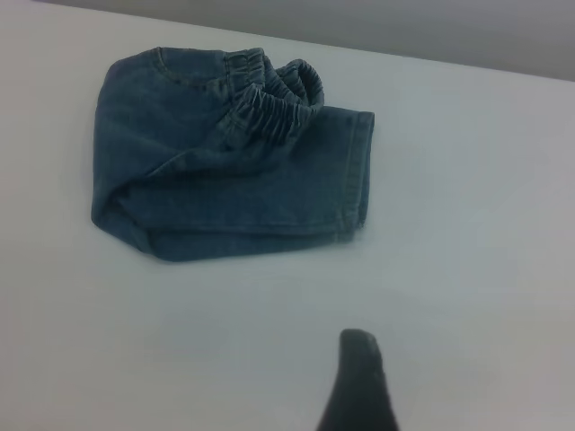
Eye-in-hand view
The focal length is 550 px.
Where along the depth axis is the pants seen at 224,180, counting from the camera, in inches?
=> 21.9 inches
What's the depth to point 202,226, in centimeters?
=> 53.2 centimeters
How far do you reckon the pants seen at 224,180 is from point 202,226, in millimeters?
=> 56 millimeters
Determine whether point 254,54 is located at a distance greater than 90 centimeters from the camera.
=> No
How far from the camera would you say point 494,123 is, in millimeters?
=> 672 millimeters
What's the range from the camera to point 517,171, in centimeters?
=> 62.3 centimeters
